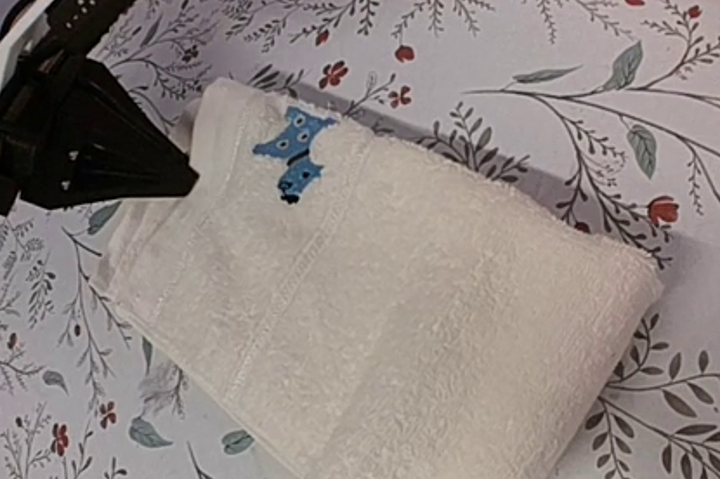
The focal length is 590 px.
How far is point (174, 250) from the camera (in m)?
0.28
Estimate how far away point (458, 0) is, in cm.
26.5
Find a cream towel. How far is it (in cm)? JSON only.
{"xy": [384, 316], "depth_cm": 21.0}
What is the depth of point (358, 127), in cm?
24.3
